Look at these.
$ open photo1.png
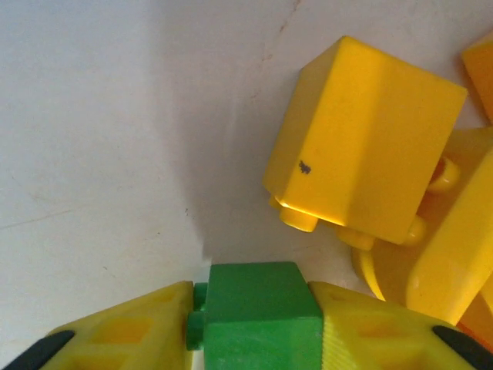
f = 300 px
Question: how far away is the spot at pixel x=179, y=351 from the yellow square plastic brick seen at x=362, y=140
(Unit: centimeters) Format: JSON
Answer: {"estimate_cm": 6.6}

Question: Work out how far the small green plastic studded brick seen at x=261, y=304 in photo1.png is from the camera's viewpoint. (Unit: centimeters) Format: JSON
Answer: {"estimate_cm": 7.7}

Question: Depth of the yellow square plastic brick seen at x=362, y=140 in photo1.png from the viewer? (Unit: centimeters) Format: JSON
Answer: {"estimate_cm": 6.5}

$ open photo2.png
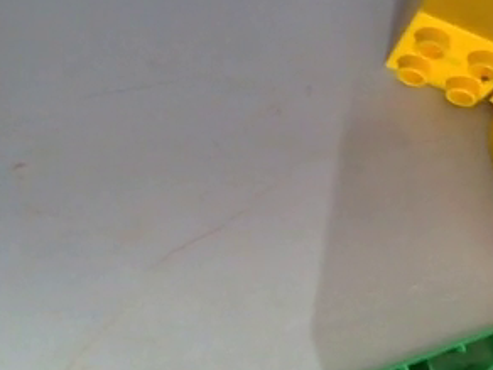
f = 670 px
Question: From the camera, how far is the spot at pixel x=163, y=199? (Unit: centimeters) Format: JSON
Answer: {"estimate_cm": 18.9}

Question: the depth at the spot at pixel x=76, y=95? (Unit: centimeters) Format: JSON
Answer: {"estimate_cm": 19.6}

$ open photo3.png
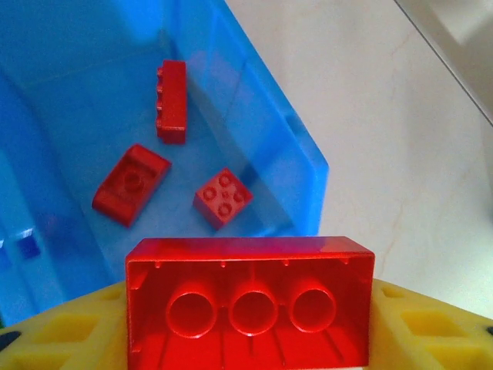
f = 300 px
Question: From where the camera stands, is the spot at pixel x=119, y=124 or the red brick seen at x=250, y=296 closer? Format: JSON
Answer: {"estimate": "red brick seen at x=250, y=296"}

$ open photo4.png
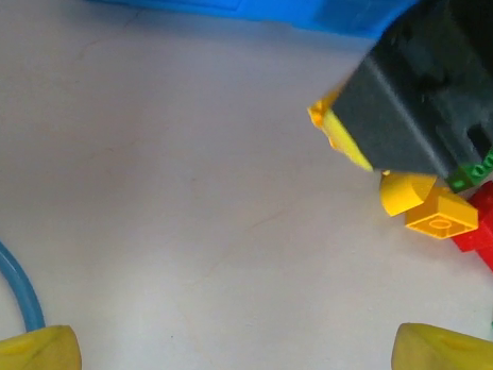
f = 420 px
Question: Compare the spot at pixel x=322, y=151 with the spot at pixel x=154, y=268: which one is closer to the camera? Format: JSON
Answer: {"estimate": "spot at pixel x=154, y=268"}

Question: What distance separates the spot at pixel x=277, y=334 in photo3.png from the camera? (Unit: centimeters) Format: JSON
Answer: {"estimate_cm": 7.7}

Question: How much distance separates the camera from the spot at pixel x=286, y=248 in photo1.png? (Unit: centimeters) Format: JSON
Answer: {"estimate_cm": 10.1}

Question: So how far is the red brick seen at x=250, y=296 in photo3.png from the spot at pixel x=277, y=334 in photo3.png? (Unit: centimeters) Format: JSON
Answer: {"estimate_cm": 1.2}

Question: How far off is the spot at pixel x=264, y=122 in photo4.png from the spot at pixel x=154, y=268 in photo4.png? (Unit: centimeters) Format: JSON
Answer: {"estimate_cm": 12.1}

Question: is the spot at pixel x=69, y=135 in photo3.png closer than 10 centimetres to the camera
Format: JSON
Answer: {"estimate": false}

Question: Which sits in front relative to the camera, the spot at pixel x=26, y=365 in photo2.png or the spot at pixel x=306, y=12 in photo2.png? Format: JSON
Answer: {"estimate": "spot at pixel x=26, y=365 in photo2.png"}

